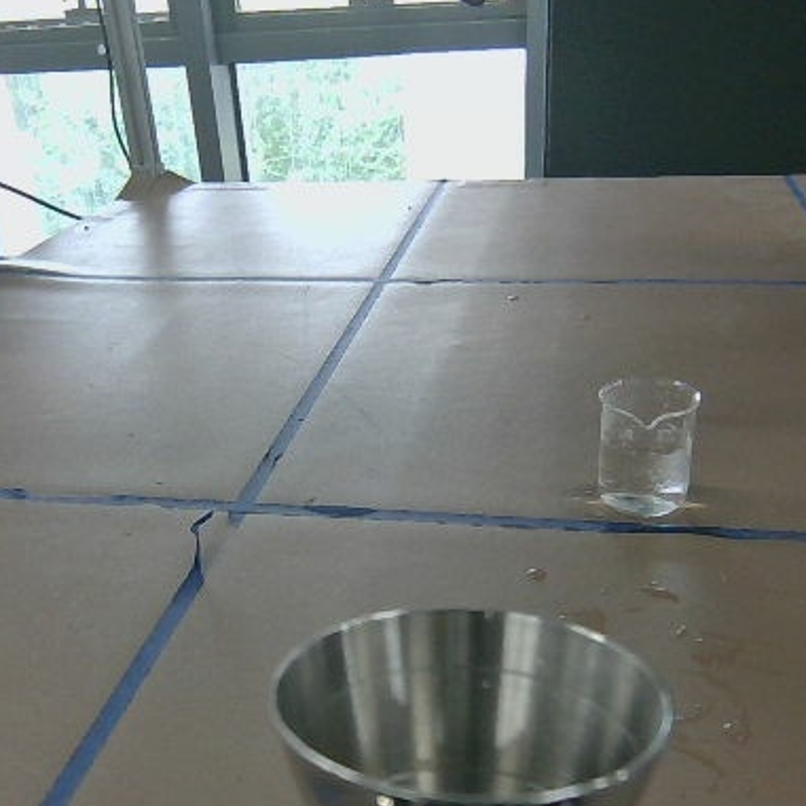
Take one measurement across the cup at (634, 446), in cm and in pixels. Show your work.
Real span ≈ 4.5 cm
Opposite edges: (599, 443), (690, 451)
Span in the image = √((690 − 599)² + (451 − 443)²) = 91 px
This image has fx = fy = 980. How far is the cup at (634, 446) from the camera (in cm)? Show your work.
Depth = focal length × real span / span in the image = 980 × 4.5 / 91 = 48.5 cm
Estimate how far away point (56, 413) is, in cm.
66.6
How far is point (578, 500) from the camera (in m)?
0.53
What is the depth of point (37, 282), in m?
0.93
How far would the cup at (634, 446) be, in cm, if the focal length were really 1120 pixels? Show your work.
Depth = focal length × real span / span in the image = 1120 × 4.5 / 91 = 55.4 cm
